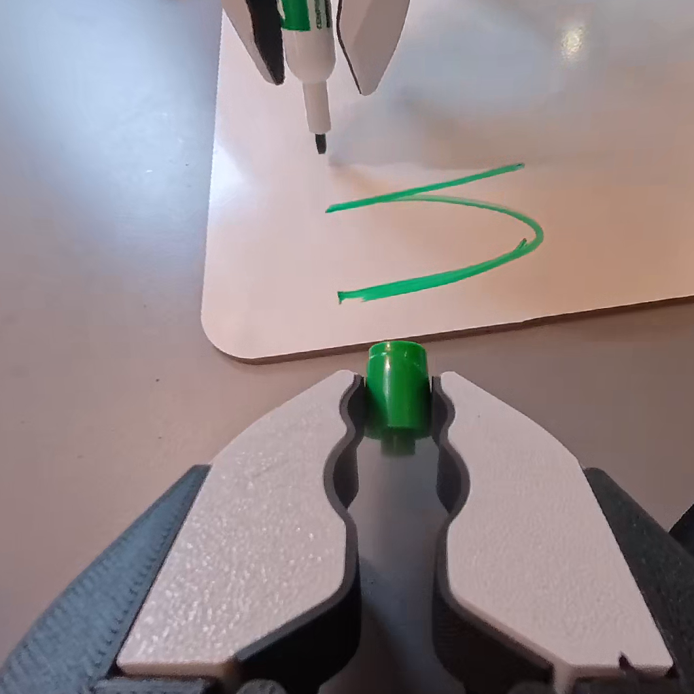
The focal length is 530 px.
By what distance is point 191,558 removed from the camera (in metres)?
0.076

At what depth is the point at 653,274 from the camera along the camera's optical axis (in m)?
0.167

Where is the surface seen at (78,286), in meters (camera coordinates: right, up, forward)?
(-0.099, 0.020, 0.215)

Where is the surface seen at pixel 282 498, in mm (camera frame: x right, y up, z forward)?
(-10, -26, 87)

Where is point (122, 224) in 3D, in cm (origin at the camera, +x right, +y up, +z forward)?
(-8.6, 4.6, 22.8)

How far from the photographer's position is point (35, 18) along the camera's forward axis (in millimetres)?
318

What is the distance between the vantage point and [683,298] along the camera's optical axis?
0.161m

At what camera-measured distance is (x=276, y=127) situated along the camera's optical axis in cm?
23.9

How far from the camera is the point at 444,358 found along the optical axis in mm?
169

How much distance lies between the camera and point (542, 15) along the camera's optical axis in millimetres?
244

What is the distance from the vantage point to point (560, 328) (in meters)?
0.165

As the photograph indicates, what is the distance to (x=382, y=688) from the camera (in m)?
0.123

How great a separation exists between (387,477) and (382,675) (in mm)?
53

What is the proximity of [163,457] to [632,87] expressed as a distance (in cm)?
22.3

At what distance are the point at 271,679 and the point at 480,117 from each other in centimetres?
21.4
